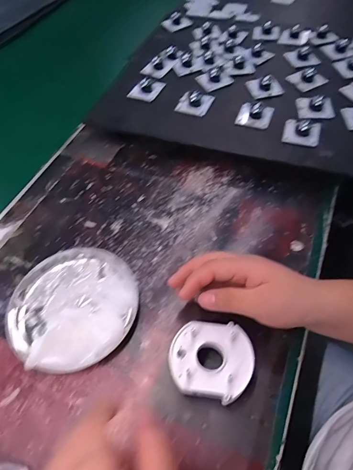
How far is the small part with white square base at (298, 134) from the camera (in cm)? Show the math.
Edges: (283, 129), (320, 135)
Real size ≈ 4.9 cm
Apparent size = √((320 - 283)² + (135 - 129)²) = 37 px
Focal length ≈ 330 px
Distance = focal length × real size / apparent size = 330 × 4.9 / 37 = 43.7 cm
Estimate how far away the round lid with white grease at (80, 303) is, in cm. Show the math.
Edges: (6, 310), (137, 310)
Real size ≈ 13.3 cm
Apparent size = 137 - 6 = 131 px
Distance = focal length × real size / apparent size = 330 × 13.3 / 131 = 33.5 cm
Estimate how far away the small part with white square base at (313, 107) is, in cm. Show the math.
Edges: (296, 107), (332, 107)
Real size ≈ 5.1 cm
Apparent size = 332 - 296 = 36 px
Distance = focal length × real size / apparent size = 330 × 5.1 / 36 = 46.7 cm
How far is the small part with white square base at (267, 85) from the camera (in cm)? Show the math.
Edges: (249, 93), (279, 83)
Real size ≈ 4.7 cm
Apparent size = √((279 - 249)² + (93 - 83)²) = 32 px
Distance = focal length × real size / apparent size = 330 × 4.7 / 32 = 48.5 cm
